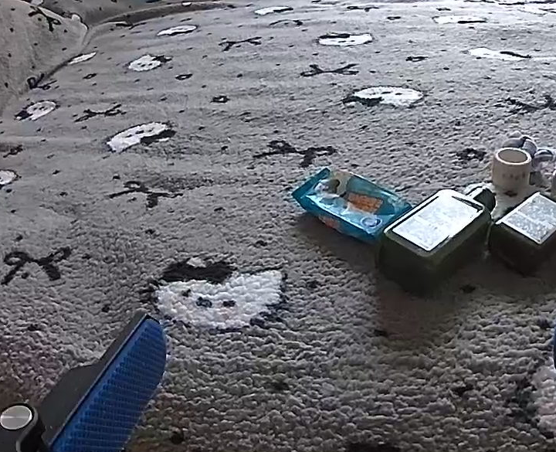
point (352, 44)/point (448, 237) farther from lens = point (352, 44)
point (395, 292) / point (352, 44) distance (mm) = 537
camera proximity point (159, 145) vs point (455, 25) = point (159, 145)
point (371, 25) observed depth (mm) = 779
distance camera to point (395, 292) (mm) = 299
